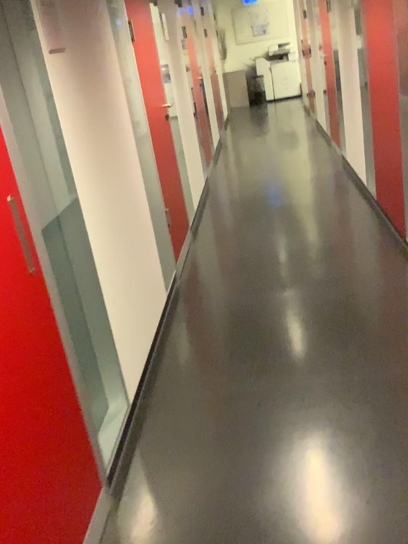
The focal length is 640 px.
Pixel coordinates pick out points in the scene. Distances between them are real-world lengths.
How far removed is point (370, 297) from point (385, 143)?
127 cm

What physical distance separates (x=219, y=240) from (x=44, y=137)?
2800 mm

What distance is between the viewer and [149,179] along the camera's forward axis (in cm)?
378

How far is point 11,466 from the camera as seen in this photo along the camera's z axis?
5.05 feet

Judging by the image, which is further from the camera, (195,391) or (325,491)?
(195,391)

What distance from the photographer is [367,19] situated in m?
4.33

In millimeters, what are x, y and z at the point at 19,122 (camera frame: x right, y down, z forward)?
(-615, -499, 2182)

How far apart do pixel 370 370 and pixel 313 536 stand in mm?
1035

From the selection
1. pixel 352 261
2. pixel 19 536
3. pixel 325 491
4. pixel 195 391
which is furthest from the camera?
pixel 352 261

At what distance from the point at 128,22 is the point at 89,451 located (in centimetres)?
279

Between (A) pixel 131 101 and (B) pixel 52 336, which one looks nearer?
(B) pixel 52 336

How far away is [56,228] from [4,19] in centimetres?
71

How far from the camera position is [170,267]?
172 inches

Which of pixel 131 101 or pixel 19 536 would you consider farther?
pixel 131 101

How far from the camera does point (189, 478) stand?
2.29 metres

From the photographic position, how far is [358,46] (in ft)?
15.7

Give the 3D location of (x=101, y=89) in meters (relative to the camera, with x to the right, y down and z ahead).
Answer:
(-0.45, -0.80, 2.87)

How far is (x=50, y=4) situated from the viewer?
94.0 inches

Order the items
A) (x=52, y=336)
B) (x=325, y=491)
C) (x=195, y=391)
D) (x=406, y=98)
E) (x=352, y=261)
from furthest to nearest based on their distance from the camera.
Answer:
(x=352, y=261), (x=406, y=98), (x=195, y=391), (x=325, y=491), (x=52, y=336)

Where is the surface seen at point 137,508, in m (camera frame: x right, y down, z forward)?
(-0.23, 0.81, 2.18)

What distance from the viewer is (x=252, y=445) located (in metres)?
2.42

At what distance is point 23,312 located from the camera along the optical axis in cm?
176

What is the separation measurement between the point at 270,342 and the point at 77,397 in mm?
1219
